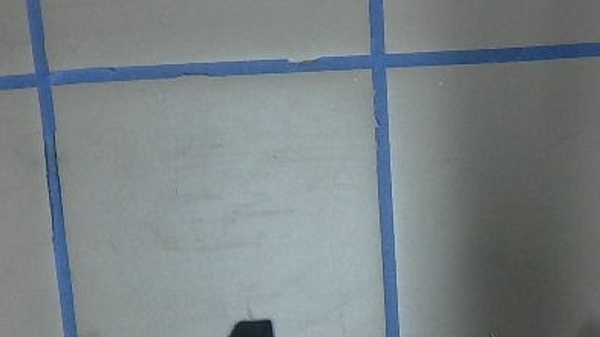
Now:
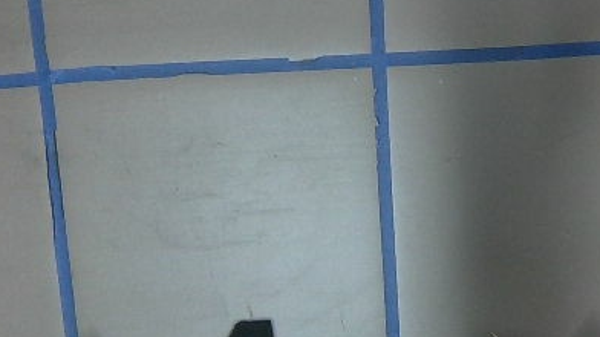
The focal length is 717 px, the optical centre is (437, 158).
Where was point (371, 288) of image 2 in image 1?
[370, 290]
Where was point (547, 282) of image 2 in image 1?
[547, 284]
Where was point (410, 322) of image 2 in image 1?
[410, 324]
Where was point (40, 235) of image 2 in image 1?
[39, 236]
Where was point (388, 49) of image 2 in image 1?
[387, 51]
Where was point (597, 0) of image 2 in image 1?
[597, 1]
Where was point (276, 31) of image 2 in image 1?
[275, 32]
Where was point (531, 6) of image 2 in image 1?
[531, 7]
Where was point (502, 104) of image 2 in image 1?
[502, 106]
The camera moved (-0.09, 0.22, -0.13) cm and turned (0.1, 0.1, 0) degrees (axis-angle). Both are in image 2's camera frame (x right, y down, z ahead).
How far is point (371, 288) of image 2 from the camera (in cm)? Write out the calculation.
Same point in image 1: (370, 290)
Lens distortion: small
With the camera's turn undone = (370, 290) rotated by (-0.1, -0.1, 0) degrees = (369, 291)
Shift in y = 291 - 288 = 3 px, too small to triangulate
Depth ≈ 52.3 cm
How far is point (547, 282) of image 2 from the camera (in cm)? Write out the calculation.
Same point in image 1: (547, 284)
Lens distortion: small
With the camera's turn undone = (547, 284) rotated by (-0.1, -0.1, 0) degrees = (546, 285)
Shift in y = 285 - 282 = 3 px, too small to triangulate
Depth ≈ 52.2 cm
